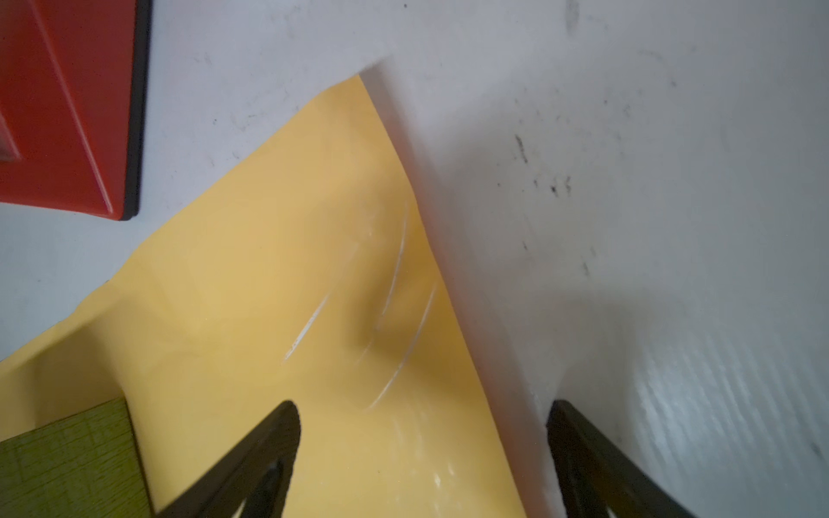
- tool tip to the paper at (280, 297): 0.081 m
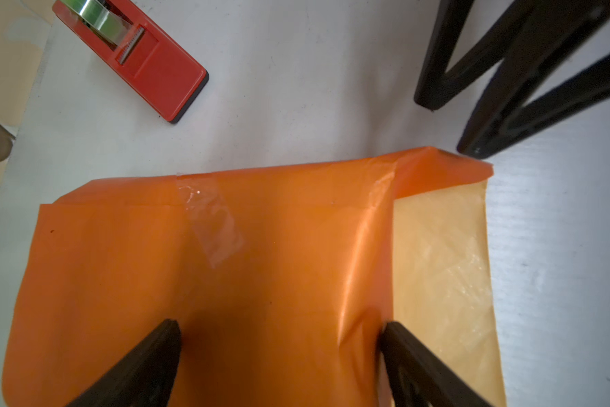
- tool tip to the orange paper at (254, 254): 0.033 m
